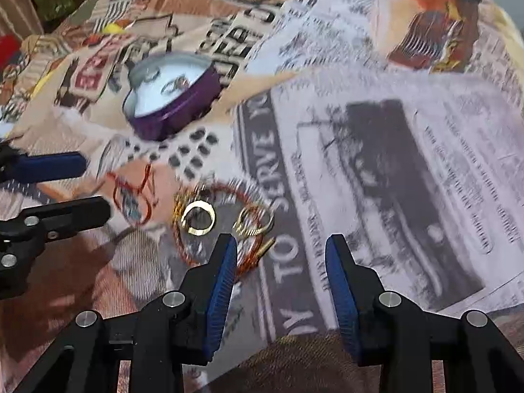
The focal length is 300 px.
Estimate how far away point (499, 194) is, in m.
0.185
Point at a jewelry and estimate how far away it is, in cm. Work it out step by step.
Location: (203, 205)
Endpoints: (190, 234), (207, 201)
Apparent size = sqrt((207 - 190)**2 + (234 - 201)**2) = 37 px
Physical size ~ 2.2 cm
Depth = focal length * physical size / apparent size = 300 * 2.2 / 37 = 17.8 cm
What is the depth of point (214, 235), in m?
0.162
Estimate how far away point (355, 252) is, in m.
0.160
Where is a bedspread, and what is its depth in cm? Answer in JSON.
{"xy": [378, 105], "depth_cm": 23.1}
